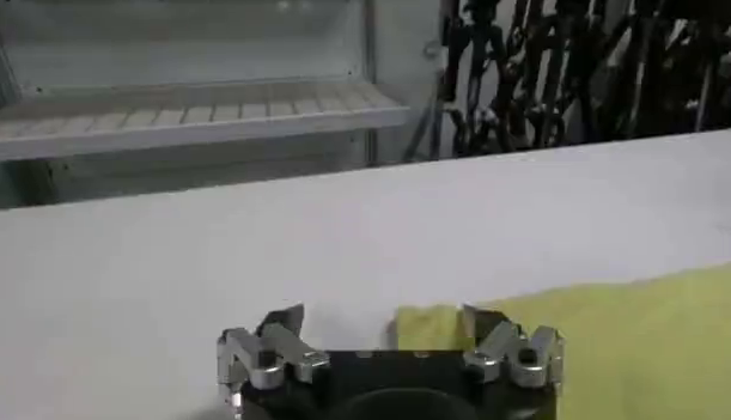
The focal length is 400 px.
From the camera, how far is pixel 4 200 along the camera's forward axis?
97.5 centimetres

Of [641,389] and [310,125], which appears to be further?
[310,125]

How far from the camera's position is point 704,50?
1.210 meters

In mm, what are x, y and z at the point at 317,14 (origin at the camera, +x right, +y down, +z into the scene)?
(-133, -540, 1100)

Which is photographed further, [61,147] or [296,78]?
[296,78]

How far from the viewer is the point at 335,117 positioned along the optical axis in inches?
32.43

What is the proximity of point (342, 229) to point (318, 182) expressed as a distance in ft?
0.311

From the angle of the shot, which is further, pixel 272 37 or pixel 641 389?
pixel 272 37

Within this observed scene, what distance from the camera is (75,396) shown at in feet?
0.632

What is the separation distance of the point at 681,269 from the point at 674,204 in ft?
0.389

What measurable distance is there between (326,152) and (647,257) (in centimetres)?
104.9

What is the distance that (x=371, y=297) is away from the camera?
0.259 metres

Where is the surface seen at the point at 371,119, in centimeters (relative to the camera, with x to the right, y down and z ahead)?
(1.2, -19.3, 84.5)

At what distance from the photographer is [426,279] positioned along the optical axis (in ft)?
0.905

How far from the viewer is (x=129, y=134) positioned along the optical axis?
747 millimetres

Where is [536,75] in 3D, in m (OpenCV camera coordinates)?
(0.460, -0.360, 1.069)

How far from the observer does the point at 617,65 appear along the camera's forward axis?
1233mm

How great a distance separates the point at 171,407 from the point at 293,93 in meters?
0.901

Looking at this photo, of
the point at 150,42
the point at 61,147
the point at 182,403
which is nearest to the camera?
the point at 182,403

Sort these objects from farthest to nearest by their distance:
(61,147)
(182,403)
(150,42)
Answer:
(150,42)
(61,147)
(182,403)

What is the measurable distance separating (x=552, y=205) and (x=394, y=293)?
19.9 centimetres

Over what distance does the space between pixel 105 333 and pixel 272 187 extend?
8.05 inches

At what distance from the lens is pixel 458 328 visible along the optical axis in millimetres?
228
